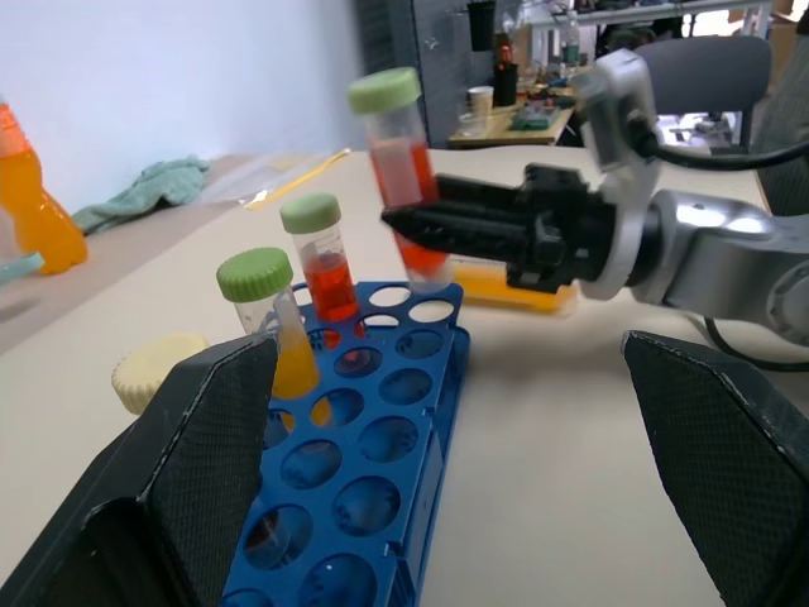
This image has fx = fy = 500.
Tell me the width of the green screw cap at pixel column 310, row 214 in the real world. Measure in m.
0.033m
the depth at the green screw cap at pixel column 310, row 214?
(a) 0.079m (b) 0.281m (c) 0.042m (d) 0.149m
(b)
